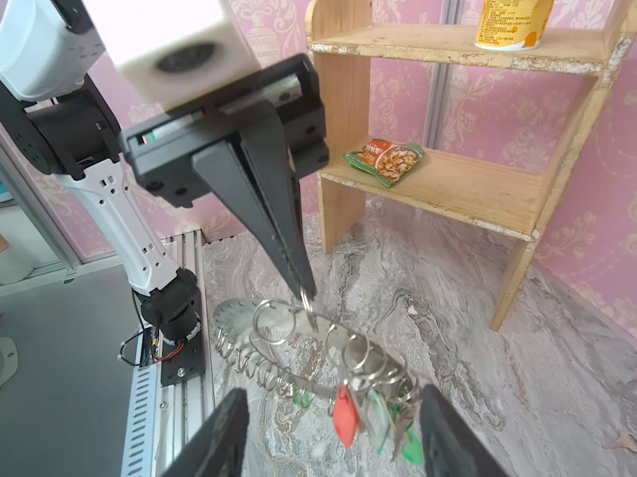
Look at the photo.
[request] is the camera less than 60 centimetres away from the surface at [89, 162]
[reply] yes
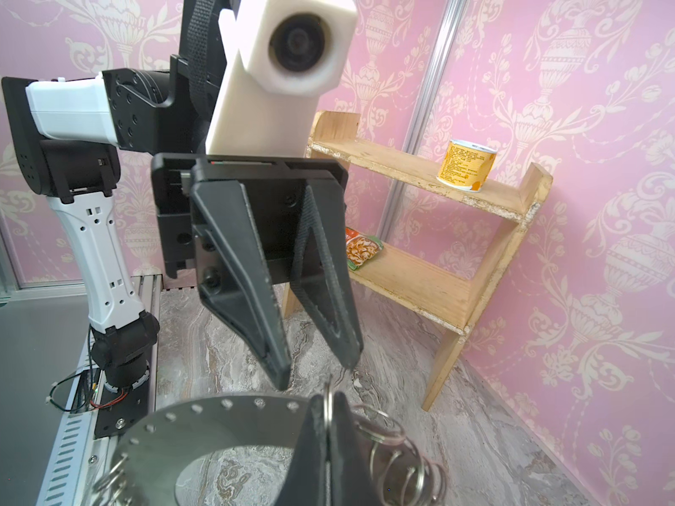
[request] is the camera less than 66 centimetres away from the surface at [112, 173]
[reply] yes
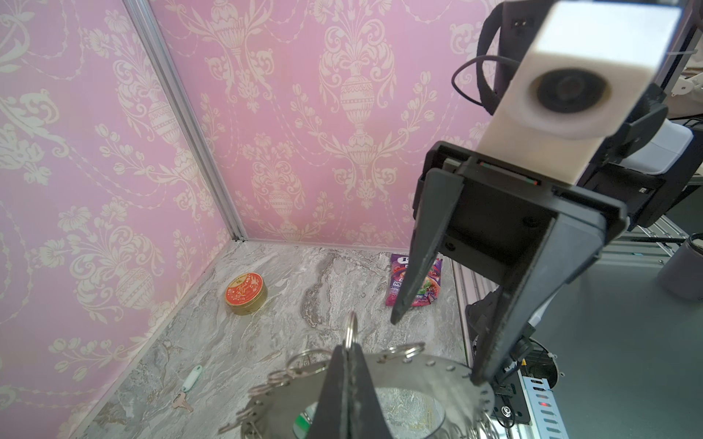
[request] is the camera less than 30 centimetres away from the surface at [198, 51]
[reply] no
